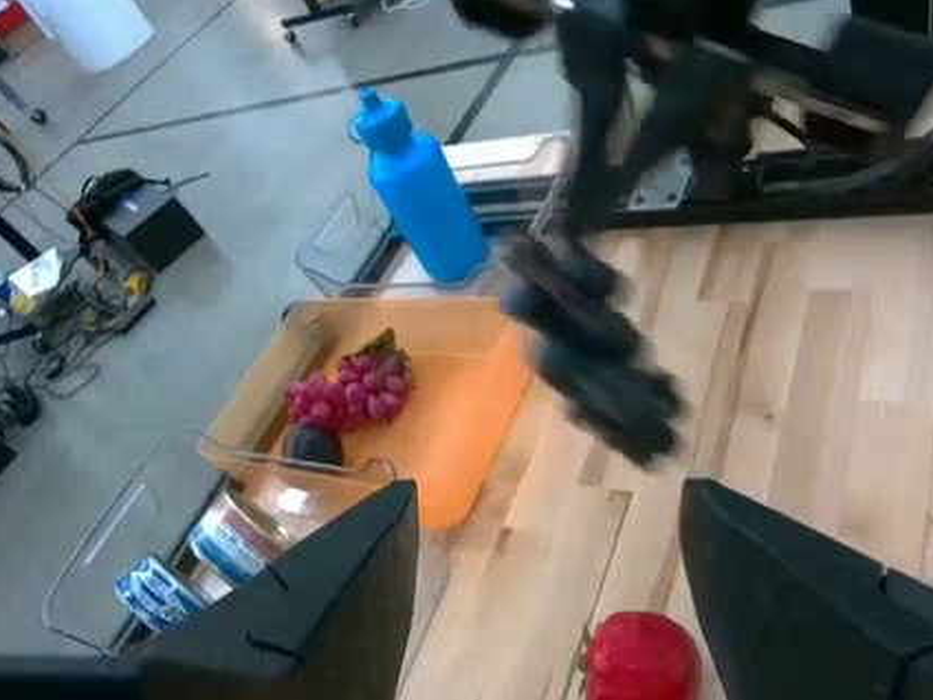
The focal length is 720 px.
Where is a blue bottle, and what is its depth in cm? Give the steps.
Position in the image: (410, 175)
Edges: (361, 91), (470, 272)
Size in pixels = √((470 - 361)² + (272 - 91)²) = 211 px
True size ≈ 19.9 cm
Depth = focal length · true size / size in pixels = 720 · 19.9 / 211 = 67.9 cm
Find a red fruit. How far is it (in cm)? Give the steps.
Position in the image: (641, 659)
Edges: (586, 679), (698, 679)
Size in pixels = 698 - 586 = 112 px
True size ≈ 5.8 cm
Depth = focal length · true size / size in pixels = 720 · 5.8 / 112 = 37.3 cm
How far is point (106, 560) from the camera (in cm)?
53.9
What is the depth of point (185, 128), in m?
4.184
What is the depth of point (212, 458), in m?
0.602
